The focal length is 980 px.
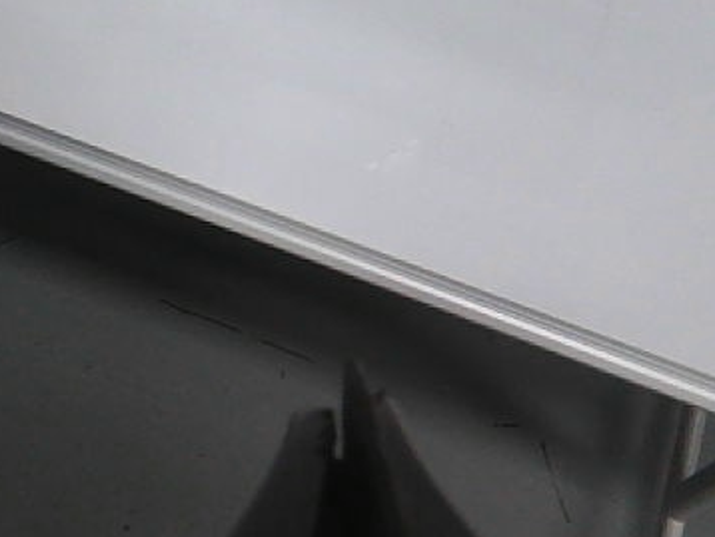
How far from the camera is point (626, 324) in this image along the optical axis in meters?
0.459

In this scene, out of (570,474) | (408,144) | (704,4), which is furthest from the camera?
(570,474)

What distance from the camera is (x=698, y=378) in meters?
0.461

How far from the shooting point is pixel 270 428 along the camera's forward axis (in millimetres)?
1145

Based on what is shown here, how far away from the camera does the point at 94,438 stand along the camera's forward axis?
1.125m

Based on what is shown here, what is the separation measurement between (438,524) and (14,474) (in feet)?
3.627

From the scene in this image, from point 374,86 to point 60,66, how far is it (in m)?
0.157

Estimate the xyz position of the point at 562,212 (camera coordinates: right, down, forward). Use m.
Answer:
(0.091, -0.025, 0.440)

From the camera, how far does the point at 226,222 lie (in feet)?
1.590

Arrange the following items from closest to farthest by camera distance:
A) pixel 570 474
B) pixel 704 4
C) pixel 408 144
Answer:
pixel 704 4
pixel 408 144
pixel 570 474

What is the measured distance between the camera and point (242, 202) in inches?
18.90

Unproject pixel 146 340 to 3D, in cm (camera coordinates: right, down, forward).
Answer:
(-25.3, 8.6, 117.9)

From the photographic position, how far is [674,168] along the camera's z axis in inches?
16.45

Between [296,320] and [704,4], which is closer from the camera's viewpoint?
[704,4]

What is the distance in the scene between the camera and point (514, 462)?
1.152m

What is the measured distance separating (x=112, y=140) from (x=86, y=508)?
2.335 ft

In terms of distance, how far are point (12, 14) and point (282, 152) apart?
0.478ft

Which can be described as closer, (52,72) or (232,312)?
(52,72)

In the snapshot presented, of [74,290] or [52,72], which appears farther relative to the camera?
[74,290]

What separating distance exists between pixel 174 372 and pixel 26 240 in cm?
25.8

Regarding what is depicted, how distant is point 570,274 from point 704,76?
0.351 ft

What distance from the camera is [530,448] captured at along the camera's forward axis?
3.811 feet

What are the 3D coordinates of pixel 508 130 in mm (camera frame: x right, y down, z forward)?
(66, -60, 429)
